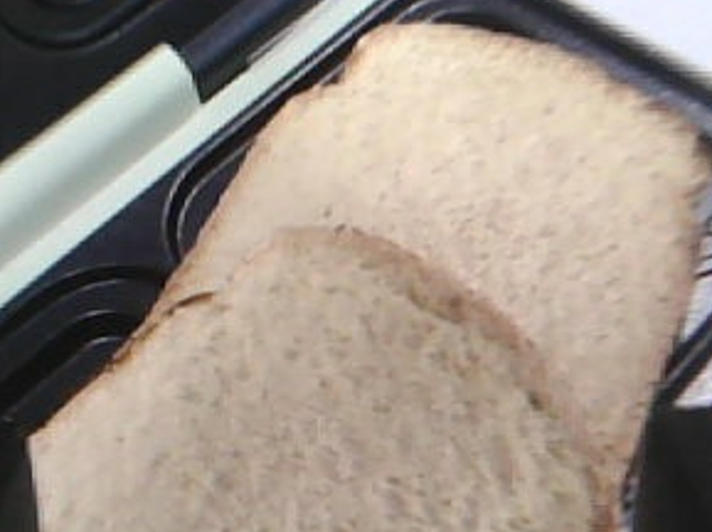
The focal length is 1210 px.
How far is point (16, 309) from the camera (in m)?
0.276
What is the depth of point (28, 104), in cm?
27.7
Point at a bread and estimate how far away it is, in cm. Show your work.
Location: (486, 151)
Edge pixels: (258, 140), (687, 302)
Size in pixels = sqrt((687 - 258)^2 + (302 - 140)^2) = 459 px
Actual size: about 10.0 cm
Distance = focal length * actual size / size in pixels = 1210 * 10.0 / 459 = 26.4 cm
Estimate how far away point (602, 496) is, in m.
0.202
